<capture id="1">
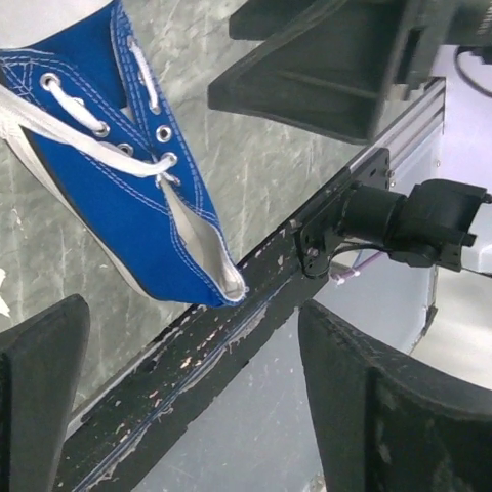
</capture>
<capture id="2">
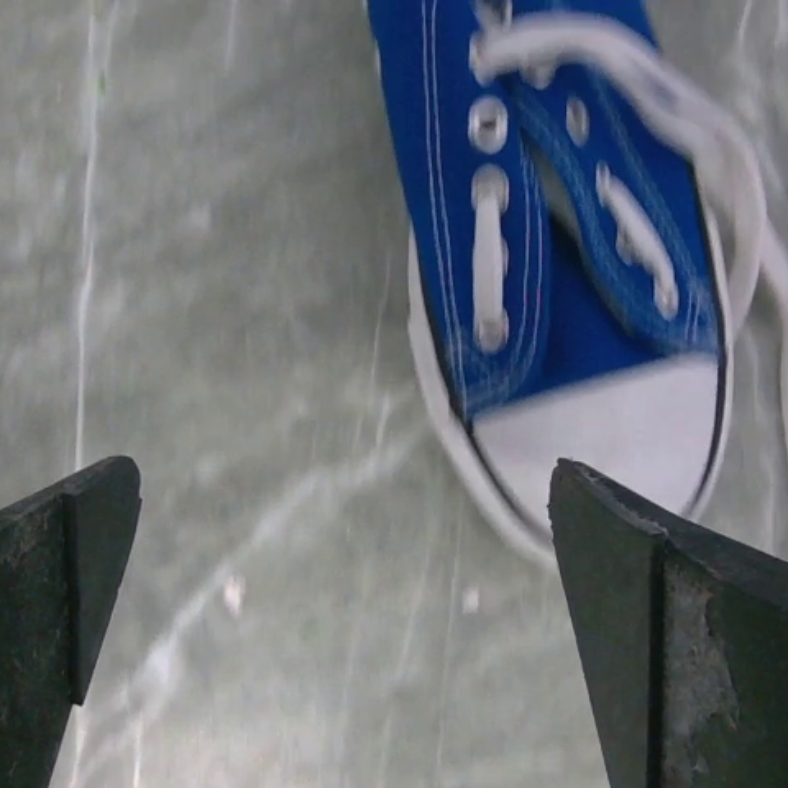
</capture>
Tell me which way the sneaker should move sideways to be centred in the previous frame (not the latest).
right

